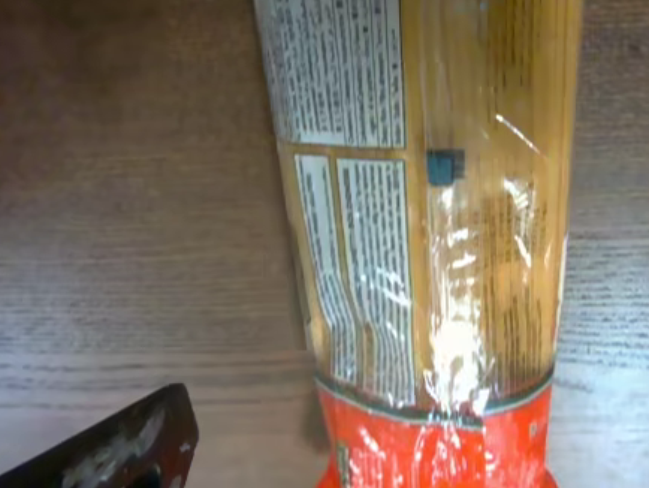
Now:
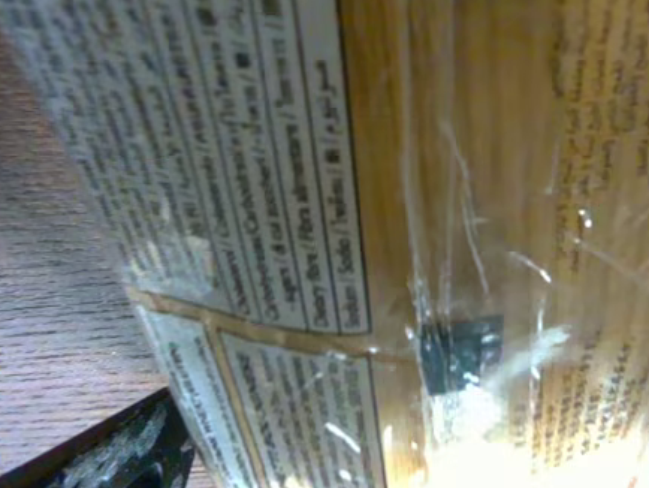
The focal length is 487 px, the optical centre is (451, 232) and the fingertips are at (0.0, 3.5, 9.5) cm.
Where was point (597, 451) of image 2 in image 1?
[523, 261]
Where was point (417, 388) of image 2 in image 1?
[424, 182]
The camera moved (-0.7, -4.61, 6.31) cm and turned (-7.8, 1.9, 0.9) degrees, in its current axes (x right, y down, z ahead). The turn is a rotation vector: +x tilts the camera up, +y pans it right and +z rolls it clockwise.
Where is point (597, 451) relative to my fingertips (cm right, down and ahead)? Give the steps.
In image 1: (523, 261)
Lens distortion: small
Corrected for the turn = (523, 261) rotated by (7.8, -1.9, -0.9) degrees = (507, 194)
Disparity in y = 194 - 451 = -257 px
Pixels from centre = 194 - 232 = -38 px
Depth = (focal length * move down - pixels from centre * move ahead) / disparity = (487 * (-4.61) - (-38) * 6.31) / (-257) = (-2245.07 - (-239.78)) / (-257) = -2005.29 / (-257) = 7.8 cm
Right of the camera = (x - centre x) * depth / focal length = (597 - 451) * 7.8 / 487 = 2.3 cm
Down from the camera = (y - centre y) * depth / focal length = (451 - 232) * 7.8 / 487 = 3.5 cm
Offset = (right, down, depth) - fingertips = (2.3, 3.5, 7.8) - (0.0, 3.5, 9.5) = (2.3, 0.0, -1.7) cm
Is that point where the fingertips would close? maybe
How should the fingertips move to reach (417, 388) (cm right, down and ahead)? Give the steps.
In image 1: (424, 182)
Lens distortion: small
Corrected for the turn = (424, 182) rotated by (7.8, -1.9, -0.9) degrees = (406, 114)
Disparity in y = 114 - 388 = -274 px
Pixels from centre = 114 - 232 = -118 px
Depth = (focal length * move down - pixels from centre * move ahead) / disparity = (487 * (-4.61) - (-118) * 6.31) / (-274) = (-2245.07 - (-744.58)) / (-274) = -1500.49 / (-274) = 5.5 cm
Right of the camera = (x - centre x) * depth / focal length = (417 - 451) * 5.5 / 487 = -0.4 cm
Down from the camera = (y - centre y) * depth / focal length = (388 - 232) * 5.5 / 487 = 1.8 cm
Offset = (right, down, depth) - fingertips = (-0.4, 1.8, 5.5) - (0.0, 3.5, 9.5) = (-0.4, -1.7, -4.0) cm
Is that point where the fingertips would close? no
